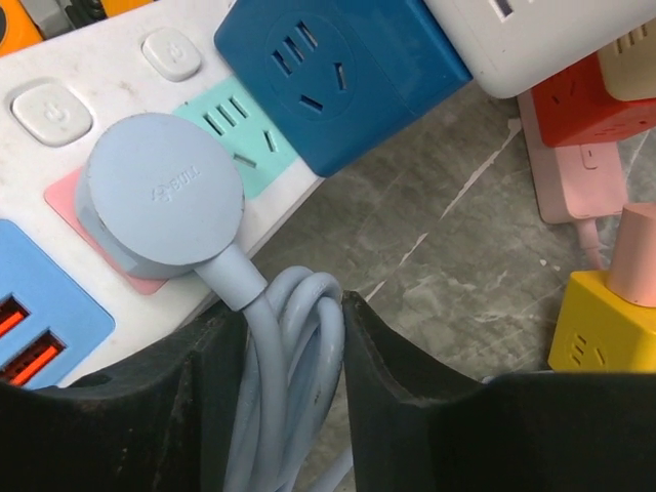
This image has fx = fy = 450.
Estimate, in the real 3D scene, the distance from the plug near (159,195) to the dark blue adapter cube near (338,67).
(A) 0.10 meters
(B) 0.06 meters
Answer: (B)
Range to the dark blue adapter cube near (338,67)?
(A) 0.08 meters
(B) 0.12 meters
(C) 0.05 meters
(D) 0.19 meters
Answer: (B)
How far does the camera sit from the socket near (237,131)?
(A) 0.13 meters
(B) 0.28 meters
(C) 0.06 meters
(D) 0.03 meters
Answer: (A)
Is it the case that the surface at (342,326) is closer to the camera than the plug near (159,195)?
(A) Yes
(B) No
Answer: (B)
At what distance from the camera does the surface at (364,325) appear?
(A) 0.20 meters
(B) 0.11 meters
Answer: (B)
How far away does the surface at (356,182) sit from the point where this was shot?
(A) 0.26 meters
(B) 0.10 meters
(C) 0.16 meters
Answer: (A)
